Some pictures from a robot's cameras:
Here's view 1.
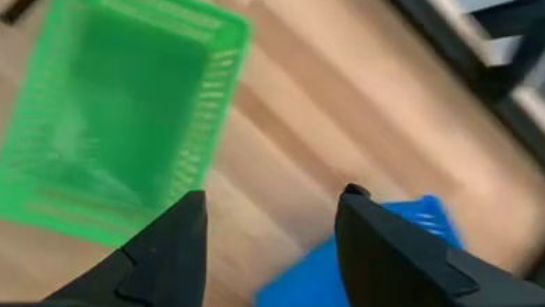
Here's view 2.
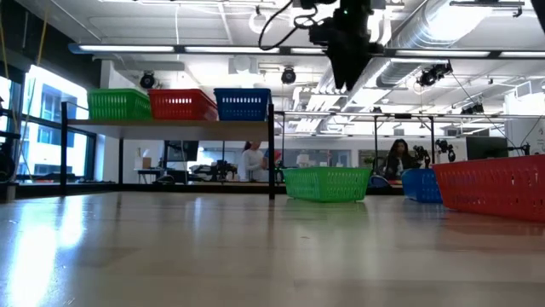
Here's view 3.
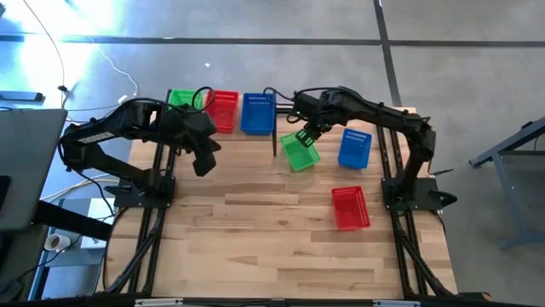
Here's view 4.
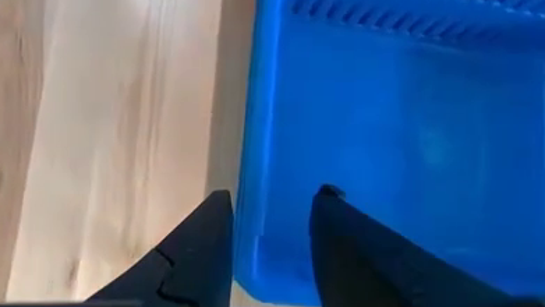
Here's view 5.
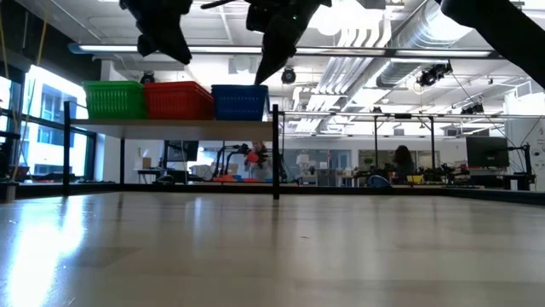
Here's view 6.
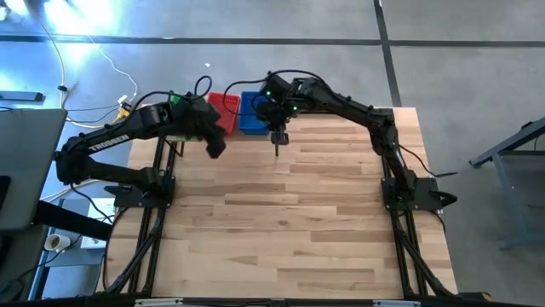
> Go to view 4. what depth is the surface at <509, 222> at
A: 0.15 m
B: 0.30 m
B
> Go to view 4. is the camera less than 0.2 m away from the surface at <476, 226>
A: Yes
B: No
B
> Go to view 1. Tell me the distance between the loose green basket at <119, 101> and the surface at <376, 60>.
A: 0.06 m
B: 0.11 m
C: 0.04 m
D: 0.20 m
D
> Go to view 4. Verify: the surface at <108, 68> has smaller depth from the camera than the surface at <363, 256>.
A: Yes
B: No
B
